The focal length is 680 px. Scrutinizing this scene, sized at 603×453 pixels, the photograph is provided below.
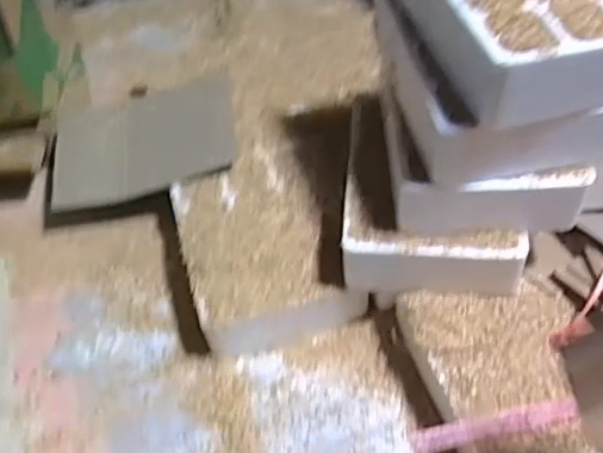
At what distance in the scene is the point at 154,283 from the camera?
0.84 meters

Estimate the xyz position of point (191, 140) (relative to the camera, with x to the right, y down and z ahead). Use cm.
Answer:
(-14.2, -11.2, 90.9)

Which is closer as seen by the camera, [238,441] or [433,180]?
[433,180]

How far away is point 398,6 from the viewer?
26.60 inches

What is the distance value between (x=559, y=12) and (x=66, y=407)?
621mm

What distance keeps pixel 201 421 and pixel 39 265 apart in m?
0.31

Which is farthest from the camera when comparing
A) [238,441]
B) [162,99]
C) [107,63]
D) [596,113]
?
[107,63]

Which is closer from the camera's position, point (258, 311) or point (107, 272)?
point (258, 311)

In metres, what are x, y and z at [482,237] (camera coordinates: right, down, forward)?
(0.180, 0.011, 0.663)

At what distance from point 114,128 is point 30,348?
31.7 centimetres

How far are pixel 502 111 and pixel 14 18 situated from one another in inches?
23.17

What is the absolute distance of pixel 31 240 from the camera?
910 millimetres

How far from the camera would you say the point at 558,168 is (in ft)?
2.09

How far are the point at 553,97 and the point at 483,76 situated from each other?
69 millimetres

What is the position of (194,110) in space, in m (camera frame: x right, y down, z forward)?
(-0.142, -0.156, 0.942)

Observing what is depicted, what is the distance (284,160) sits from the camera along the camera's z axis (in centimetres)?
86.9

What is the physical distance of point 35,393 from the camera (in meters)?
0.76

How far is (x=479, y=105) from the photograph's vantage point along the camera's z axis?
0.55 meters

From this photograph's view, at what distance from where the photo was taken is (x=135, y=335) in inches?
31.21

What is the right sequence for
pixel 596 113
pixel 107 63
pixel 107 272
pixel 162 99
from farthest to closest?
pixel 107 63
pixel 162 99
pixel 107 272
pixel 596 113

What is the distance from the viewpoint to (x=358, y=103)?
32.11 inches

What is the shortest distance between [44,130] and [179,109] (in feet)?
0.57

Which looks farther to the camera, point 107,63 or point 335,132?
point 107,63
